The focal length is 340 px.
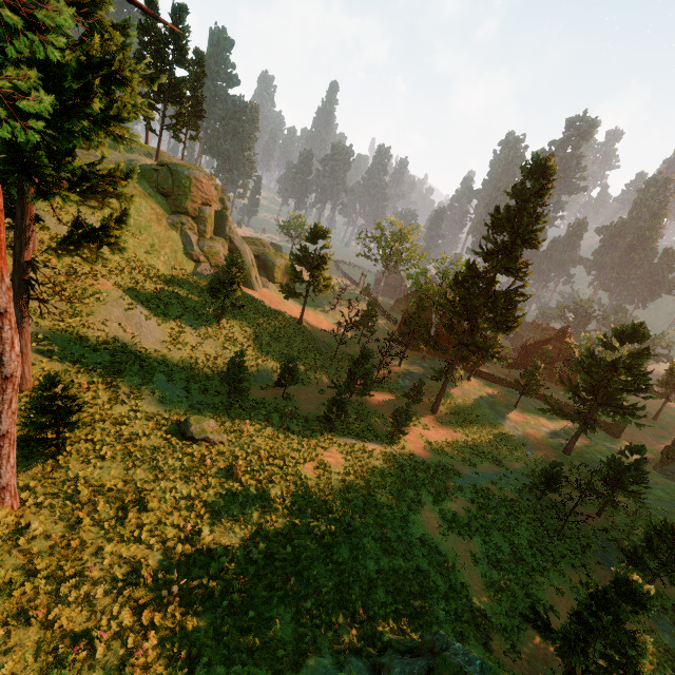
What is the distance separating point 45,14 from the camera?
520cm

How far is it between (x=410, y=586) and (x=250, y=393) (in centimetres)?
1594

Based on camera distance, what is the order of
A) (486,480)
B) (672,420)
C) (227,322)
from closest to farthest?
(486,480)
(227,322)
(672,420)

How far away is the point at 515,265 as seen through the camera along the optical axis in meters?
27.0

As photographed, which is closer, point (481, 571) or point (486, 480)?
point (481, 571)

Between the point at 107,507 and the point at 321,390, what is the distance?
67.4ft

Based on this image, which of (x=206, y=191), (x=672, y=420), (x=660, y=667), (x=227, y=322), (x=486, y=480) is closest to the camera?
(x=660, y=667)

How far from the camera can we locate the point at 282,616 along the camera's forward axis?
1017 cm

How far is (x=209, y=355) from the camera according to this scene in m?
25.9

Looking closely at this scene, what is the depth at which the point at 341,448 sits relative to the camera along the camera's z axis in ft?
71.2

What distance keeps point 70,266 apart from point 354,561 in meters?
24.9

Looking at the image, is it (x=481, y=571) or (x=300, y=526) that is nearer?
(x=300, y=526)

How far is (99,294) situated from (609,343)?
40.6m

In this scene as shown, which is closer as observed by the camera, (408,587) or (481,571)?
(408,587)

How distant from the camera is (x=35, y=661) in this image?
697 centimetres

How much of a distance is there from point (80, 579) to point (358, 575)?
9.23 meters

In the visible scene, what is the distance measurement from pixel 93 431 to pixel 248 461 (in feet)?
22.1

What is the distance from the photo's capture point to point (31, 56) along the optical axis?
8.94 meters

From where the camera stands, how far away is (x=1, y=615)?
24.0 ft

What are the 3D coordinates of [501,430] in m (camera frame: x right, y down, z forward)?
(17.10, 9.73, 35.19)

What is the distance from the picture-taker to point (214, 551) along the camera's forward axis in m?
11.0

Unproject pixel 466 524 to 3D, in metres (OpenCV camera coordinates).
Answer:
(7.82, 11.33, 20.42)

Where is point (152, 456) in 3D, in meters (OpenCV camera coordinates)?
(-7.85, 5.03, 14.31)
